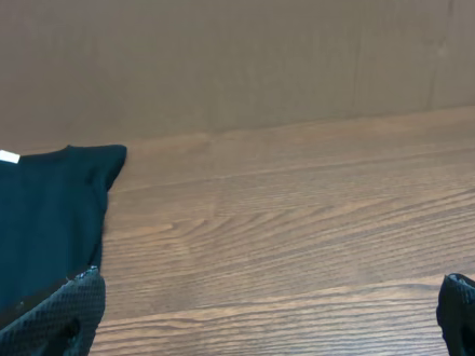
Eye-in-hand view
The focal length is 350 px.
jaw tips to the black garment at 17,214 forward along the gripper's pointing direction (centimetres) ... 25.0
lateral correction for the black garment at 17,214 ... left
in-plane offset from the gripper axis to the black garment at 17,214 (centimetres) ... left by 28.5, down by 14.9
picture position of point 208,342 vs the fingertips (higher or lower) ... lower
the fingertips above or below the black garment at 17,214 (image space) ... below
